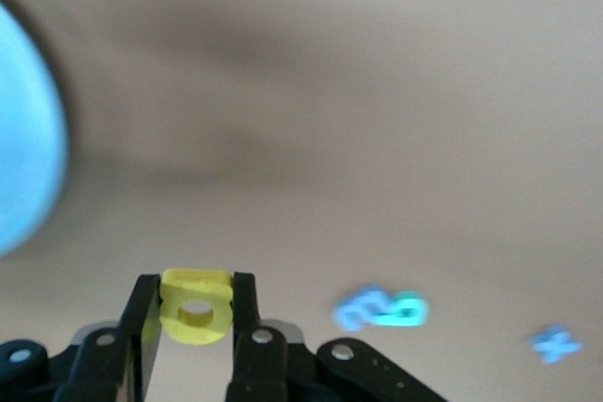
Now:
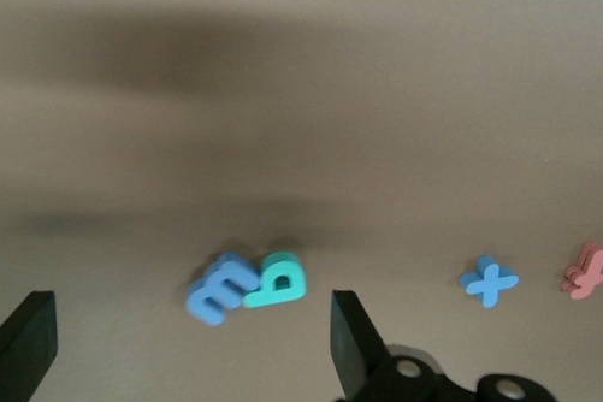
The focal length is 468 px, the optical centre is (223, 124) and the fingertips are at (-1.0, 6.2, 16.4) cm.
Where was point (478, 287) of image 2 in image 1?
[545, 346]
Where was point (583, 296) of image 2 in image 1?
out of view
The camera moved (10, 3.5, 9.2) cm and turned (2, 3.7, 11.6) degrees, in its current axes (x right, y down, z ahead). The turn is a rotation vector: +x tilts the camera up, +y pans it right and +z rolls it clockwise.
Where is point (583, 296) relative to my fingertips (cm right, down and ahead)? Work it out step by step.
Same point in image 1: out of view, so can't triangulate
Depth by eye ≈ 26.4 cm
Right of the camera ≈ 20.5 cm
Down from the camera ≈ 9.8 cm
From the fingertips = (right, down, depth) − fingertips = (20.5, 9.8, 26.4) − (-1.0, 6.2, 16.4) = (21.5, 3.6, 10.0) cm
Between the fingers? no
